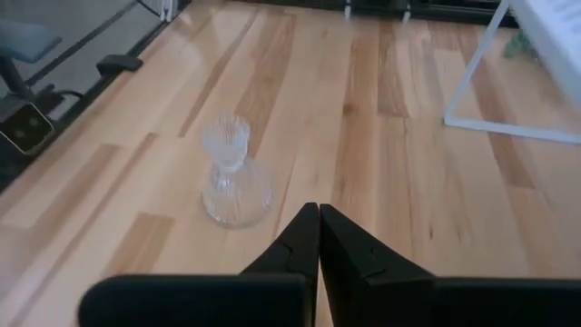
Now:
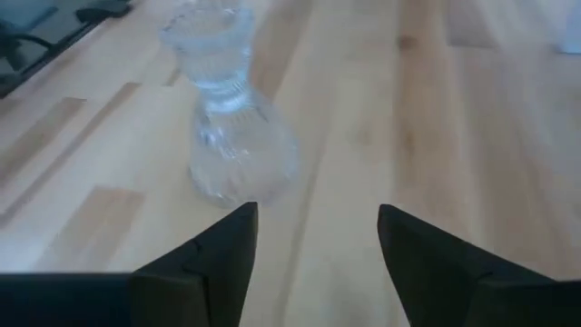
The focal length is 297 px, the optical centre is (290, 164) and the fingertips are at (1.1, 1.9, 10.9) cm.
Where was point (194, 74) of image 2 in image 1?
[214, 155]
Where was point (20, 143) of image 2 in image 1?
[77, 180]
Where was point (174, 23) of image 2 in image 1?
[205, 127]
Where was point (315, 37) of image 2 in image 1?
[287, 102]
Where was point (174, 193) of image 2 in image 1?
[194, 218]
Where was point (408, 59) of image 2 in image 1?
[349, 123]
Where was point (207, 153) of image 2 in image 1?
[219, 194]
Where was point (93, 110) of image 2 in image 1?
[126, 153]
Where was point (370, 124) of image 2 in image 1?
[319, 173]
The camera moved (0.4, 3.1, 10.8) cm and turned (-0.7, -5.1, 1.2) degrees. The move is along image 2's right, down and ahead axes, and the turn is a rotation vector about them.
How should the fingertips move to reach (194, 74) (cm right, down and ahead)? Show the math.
Match in image 1: (214, 155)
Lens distortion: small
Corrected for the turn = (214, 155) rotated by (0.7, 5.1, -1.2) degrees = (241, 153)
Parallax in y = 153 - 74 = 79 px
Pixels from centre = 153 - 164 = -11 px
Depth = (focal length * move down - pixels from centre * move ahead) / parallax = (297 * 3.1 - (-11) * 10.8) / 79 = (920.7 - (-118.8)) / 79 = 1039.5 / 79 = 13.2 cm
Right of the camera = (x - centre x) * depth / focal length = (194 - 290) * 13.2 / 297 = -4.3 cm
Down from the camera = (y - centre y) * depth / focal length = (74 - 164) * 13.2 / 297 = -4.0 cm
Offset = (right, down, depth) - fingertips = (-4.3, -4.0, 13.2) - (1.1, 1.9, 10.9) = (-5.4, -5.9, 2.3) cm
Between the fingers? no
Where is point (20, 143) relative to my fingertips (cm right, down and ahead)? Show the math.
Match in image 1: (77, 180)
Lens distortion: small
Corrected for the turn = (77, 180) rotated by (0.7, 5.1, -1.2) degrees = (115, 179)
Parallax in x = 115 - 20 = 95 px
Pixels from centre = 115 - 290 = -175 px
Depth = (focal length * move right - pixels from centre * move ahead) / parallax = (297 * 0.4 - (-175) * 10.8) / 95 = (118.8 - (-1890)) / 95 = 2008.8 / 95 = 21.1 cm
Right of the camera ~ -19.4 cm
Down from the camera ~ -1.5 cm
Offset = (right, down, depth) - fingertips = (-19.4, -1.5, 21.1) - (1.1, 1.9, 10.9) = (-20.5, -3.4, 10.2) cm
Between the fingers? no
